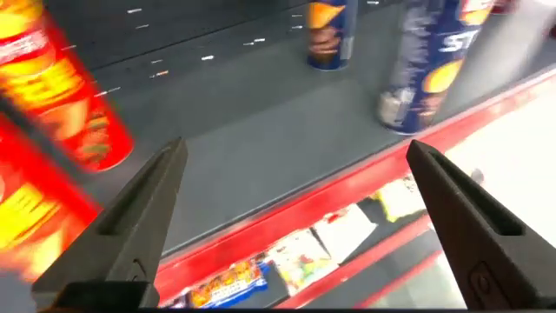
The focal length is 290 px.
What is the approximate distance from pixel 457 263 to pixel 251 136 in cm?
29.6

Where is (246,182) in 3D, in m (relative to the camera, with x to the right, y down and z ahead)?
(-0.037, 0.021, 0.320)

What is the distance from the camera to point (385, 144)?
0.335 m

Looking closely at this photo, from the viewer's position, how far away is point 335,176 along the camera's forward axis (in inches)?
12.39

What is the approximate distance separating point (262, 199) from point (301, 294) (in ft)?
1.401

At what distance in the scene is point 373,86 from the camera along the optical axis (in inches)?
15.98

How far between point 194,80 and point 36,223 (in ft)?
1.093

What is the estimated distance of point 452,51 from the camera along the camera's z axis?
259 millimetres

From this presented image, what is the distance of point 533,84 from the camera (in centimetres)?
39.1

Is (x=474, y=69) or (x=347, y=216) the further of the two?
(x=347, y=216)

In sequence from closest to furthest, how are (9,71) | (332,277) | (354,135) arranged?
1. (9,71)
2. (354,135)
3. (332,277)

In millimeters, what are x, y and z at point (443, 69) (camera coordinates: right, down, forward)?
(163, -93, 277)

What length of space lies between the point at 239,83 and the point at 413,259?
0.988 meters

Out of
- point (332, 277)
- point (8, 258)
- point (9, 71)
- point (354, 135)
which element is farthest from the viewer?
point (332, 277)

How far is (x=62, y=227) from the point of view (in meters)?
0.191

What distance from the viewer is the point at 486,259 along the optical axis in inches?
3.08

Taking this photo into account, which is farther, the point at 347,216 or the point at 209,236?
the point at 347,216

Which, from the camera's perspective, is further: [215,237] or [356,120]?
[356,120]

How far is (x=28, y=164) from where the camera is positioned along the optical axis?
17.0 centimetres

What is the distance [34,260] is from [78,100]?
0.166 meters

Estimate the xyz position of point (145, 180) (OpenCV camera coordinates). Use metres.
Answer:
(-0.046, 0.006, 0.097)

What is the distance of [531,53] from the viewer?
42.7 cm

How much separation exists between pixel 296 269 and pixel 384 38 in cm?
50.8
